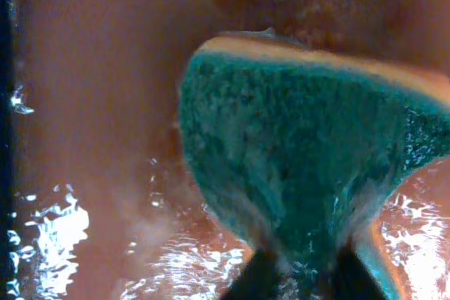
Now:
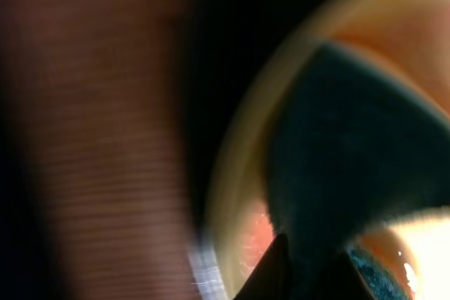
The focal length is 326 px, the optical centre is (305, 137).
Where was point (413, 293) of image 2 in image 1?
out of view
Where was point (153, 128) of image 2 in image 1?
out of view
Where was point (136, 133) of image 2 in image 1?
out of view
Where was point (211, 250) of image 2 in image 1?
out of view
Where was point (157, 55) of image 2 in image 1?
out of view
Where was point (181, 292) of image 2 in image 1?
out of view
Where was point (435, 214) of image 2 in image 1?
out of view
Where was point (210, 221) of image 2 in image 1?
out of view
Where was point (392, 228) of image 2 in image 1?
out of view
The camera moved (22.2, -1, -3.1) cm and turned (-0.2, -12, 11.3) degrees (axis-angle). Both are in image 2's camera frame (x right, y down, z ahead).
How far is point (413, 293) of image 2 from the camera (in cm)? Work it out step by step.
In image 1: out of view, so can't triangulate
Depth by eye ~ 11.8 cm
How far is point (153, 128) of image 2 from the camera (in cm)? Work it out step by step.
In image 1: out of view, so can't triangulate
Depth by eye ~ 11.1 cm
